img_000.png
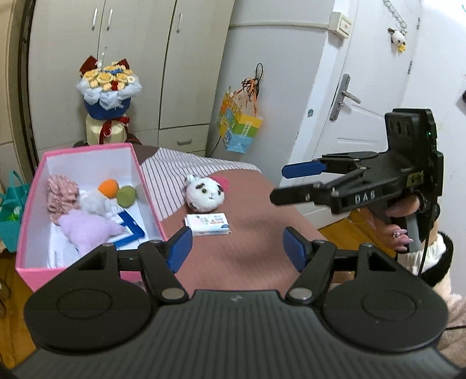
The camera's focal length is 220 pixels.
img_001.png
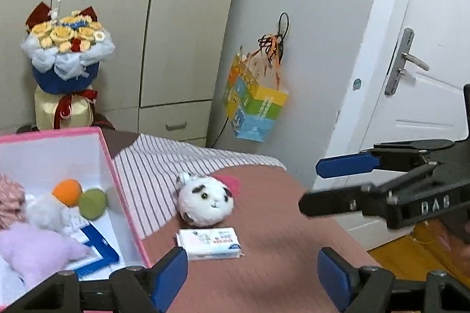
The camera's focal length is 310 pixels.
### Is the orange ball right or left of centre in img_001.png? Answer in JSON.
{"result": "left"}

